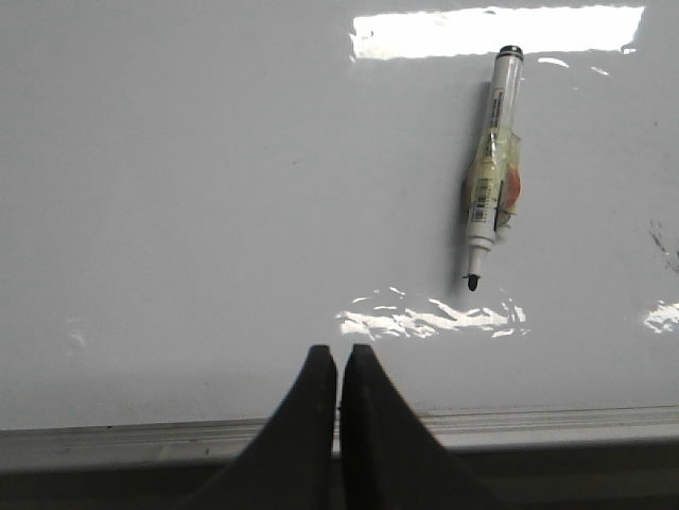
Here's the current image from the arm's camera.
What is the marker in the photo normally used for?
Writing or drawing.
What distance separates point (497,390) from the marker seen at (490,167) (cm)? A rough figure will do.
about 12 cm
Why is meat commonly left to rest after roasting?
Resting allows the juices to redistribute, so that the meat stays moist when it is carved.
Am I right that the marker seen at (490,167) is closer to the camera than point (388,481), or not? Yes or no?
no
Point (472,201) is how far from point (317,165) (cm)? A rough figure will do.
about 9 cm
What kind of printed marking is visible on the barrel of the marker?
The barrel bears dark printed lines resembling a barcode.
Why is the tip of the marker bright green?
The tip is black, not green.
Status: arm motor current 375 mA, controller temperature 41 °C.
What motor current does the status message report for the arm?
The reported arm motor current is 375 mA.
